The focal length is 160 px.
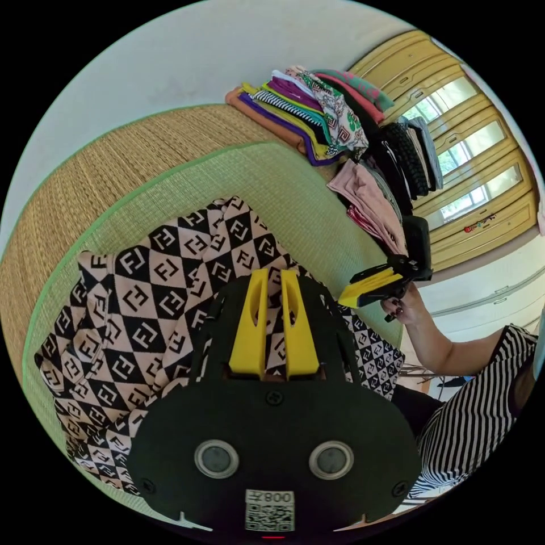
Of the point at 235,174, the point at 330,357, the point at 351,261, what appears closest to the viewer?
the point at 330,357

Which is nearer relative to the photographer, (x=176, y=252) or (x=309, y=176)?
(x=176, y=252)

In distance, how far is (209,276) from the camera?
0.598 feet

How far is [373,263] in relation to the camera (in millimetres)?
411

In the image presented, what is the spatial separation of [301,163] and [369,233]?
1.007ft

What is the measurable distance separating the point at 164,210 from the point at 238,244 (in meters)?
0.12

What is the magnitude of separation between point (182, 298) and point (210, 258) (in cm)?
6.1

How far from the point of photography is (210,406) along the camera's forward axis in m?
0.04

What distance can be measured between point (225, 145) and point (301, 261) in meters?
0.31

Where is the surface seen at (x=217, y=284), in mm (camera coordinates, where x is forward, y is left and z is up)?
(185, 70, -8)

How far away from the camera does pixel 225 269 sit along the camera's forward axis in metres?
0.20

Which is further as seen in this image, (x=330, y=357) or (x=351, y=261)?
(x=351, y=261)

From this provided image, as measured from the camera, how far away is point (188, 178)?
0.21m

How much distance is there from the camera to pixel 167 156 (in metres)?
0.20

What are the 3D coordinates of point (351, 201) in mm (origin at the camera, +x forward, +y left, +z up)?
(414, -223, 224)

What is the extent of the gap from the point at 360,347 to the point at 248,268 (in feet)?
0.90

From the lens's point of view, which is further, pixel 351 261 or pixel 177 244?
pixel 351 261

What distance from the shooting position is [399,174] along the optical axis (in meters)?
0.56

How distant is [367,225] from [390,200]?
435mm

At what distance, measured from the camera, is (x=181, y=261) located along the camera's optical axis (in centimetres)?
17.9

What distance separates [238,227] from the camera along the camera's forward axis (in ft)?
0.70

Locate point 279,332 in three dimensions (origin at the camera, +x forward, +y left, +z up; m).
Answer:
(0.189, -0.004, -0.068)

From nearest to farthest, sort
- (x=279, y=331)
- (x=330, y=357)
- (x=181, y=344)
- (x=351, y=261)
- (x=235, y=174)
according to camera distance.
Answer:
(x=330, y=357)
(x=181, y=344)
(x=279, y=331)
(x=235, y=174)
(x=351, y=261)
